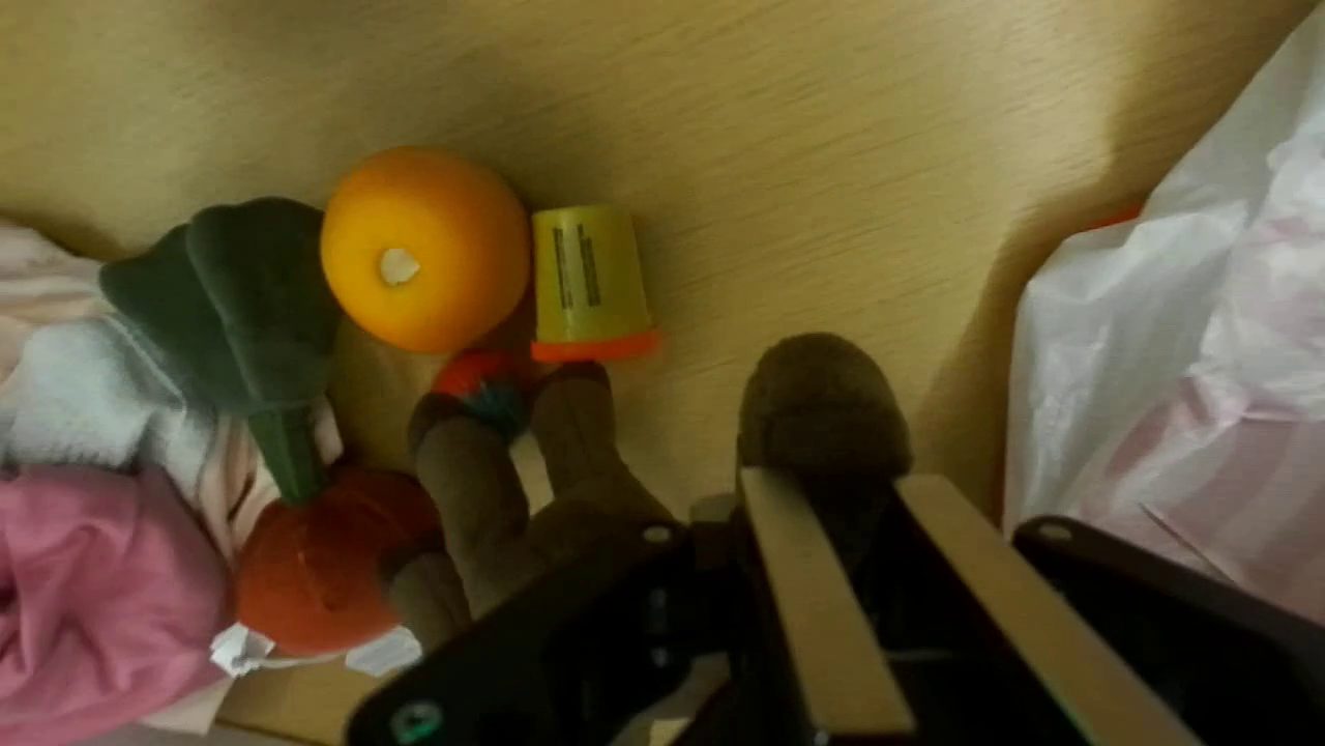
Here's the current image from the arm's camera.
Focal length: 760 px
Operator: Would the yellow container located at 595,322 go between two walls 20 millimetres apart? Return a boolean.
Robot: false
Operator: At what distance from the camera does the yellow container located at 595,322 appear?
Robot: 274 millimetres
